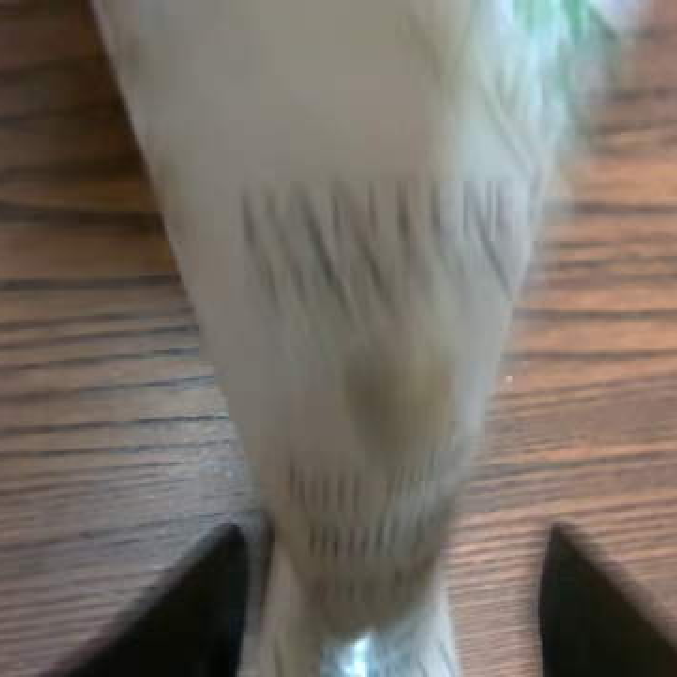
Tool tip up/down in camera frame to the crinkled pale green wipes packet at pixel (352, 123) ... Up.
fingertips to the crinkled pale green wipes packet at pixel (352, 123) along approach axis ... 2 cm.
